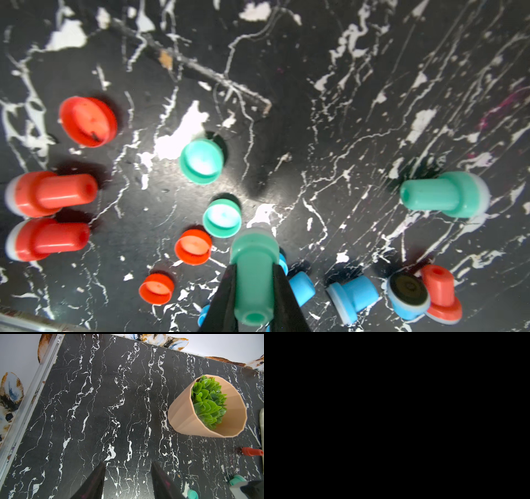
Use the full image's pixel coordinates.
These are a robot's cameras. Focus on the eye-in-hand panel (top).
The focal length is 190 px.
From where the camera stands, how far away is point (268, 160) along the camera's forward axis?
12.0 centimetres

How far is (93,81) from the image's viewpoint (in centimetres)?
10.3

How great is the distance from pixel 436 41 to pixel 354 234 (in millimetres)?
120

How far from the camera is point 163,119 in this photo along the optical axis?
0.11m

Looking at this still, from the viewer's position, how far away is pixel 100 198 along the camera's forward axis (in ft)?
0.43

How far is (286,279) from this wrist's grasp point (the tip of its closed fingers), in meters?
0.02

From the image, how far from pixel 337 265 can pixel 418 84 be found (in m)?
0.13

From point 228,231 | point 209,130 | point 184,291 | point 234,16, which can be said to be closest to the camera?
point 234,16

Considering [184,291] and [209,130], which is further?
[184,291]

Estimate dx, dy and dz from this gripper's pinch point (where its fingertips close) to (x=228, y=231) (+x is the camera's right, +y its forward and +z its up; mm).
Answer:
(-22, 40, 8)

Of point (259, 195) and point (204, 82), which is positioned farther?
point (259, 195)

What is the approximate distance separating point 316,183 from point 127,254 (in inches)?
6.13

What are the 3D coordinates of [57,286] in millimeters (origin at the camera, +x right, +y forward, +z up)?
(-176, 163, -97)

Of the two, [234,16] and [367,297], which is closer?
[234,16]

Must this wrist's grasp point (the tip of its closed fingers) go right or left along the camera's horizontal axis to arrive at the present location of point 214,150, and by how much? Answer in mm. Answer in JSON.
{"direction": "left", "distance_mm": 27}

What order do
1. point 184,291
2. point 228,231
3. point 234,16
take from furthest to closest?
point 184,291 → point 228,231 → point 234,16

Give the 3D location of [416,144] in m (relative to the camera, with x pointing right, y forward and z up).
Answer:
(0.100, 0.117, 0.014)

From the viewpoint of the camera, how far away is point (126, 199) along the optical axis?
130 millimetres

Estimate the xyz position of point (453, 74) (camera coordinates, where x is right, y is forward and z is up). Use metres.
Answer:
(0.109, 0.102, 0.048)

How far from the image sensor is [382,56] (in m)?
0.10

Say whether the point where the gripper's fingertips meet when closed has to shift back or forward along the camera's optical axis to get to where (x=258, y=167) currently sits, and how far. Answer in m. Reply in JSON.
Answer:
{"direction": "forward", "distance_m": 0.026}

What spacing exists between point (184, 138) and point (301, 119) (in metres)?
0.07

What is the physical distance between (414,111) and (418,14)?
46mm

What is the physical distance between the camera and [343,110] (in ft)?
0.36

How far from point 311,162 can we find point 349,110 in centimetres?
3.6

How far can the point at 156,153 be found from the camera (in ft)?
0.39

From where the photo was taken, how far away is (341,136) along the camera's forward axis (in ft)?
0.38
